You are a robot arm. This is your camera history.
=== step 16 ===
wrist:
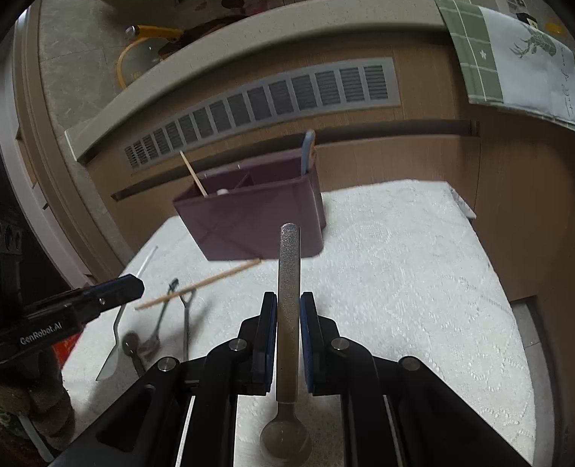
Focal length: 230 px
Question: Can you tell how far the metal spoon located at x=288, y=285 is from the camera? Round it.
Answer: 5 inches

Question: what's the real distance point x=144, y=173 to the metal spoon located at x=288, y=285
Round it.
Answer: 20 inches

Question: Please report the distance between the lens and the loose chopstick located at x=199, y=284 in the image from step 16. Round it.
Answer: 12 inches

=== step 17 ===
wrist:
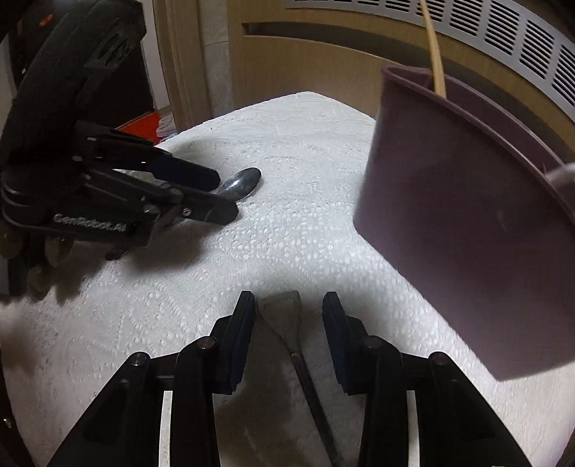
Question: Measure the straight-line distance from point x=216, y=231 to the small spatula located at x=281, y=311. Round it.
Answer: 3 inches

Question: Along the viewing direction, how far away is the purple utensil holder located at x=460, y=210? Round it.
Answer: 3 inches

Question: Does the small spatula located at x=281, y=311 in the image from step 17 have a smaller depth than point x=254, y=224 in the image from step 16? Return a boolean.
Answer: True

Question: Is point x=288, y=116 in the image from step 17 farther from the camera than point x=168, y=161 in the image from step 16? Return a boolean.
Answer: False

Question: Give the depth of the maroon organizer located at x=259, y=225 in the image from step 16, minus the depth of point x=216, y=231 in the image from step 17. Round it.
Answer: 5 inches

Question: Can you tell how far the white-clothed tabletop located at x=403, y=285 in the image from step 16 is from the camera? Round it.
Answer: 8 inches

